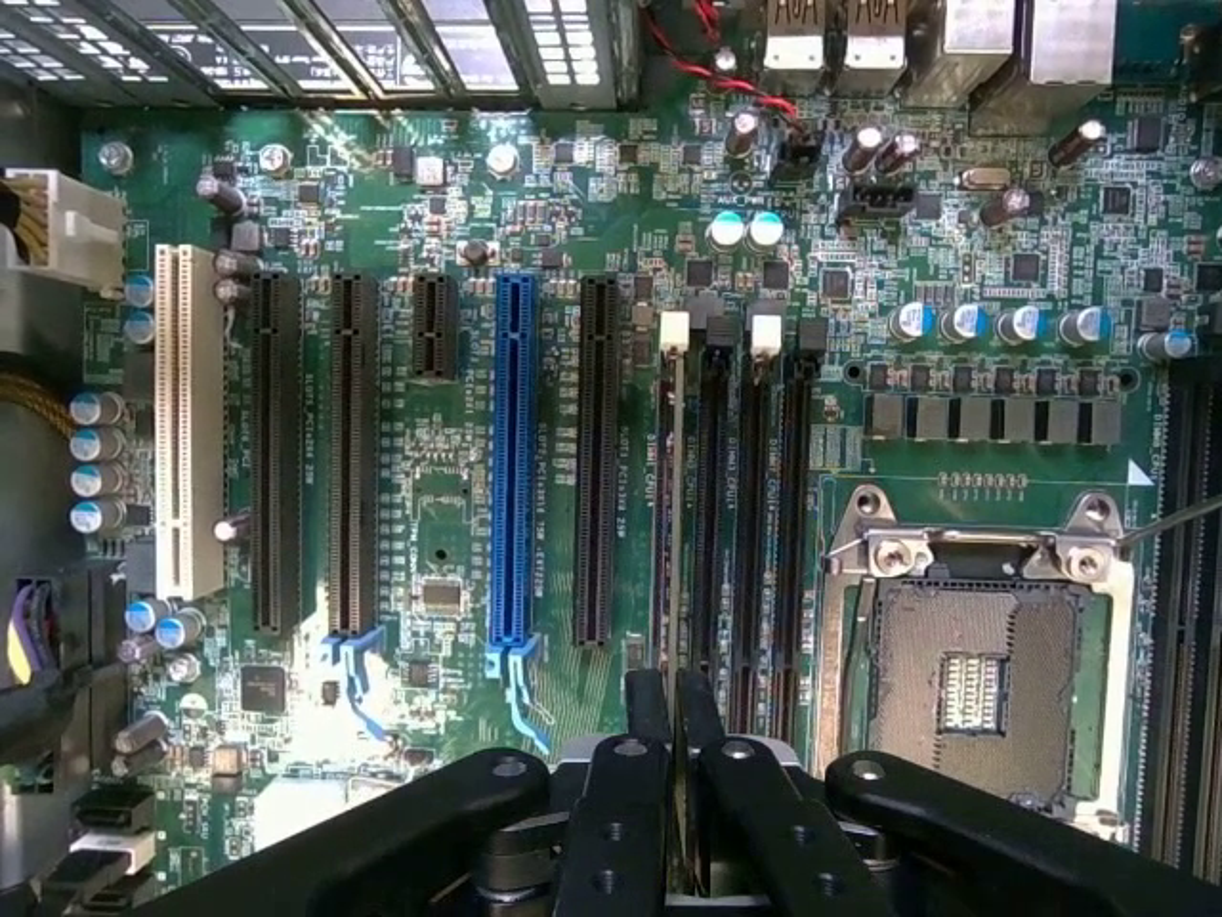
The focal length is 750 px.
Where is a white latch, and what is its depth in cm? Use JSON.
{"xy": [673, 329], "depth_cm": 16.9}
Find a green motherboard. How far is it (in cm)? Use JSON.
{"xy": [461, 575], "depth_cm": 19.3}
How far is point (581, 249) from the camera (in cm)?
18.7
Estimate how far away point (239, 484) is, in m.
0.194
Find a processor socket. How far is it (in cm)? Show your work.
Pixel: (972, 686)
Endpoints: (818, 659), (1131, 667)
Apparent size = √((1131 − 818)² + (667 − 659)²) = 313 px
Physical size ≈ 7.8 cm
Distance = focal length × physical size ÷ apparent size = 750 × 7.8 ÷ 313 = 18.7 cm
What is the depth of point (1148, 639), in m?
0.185
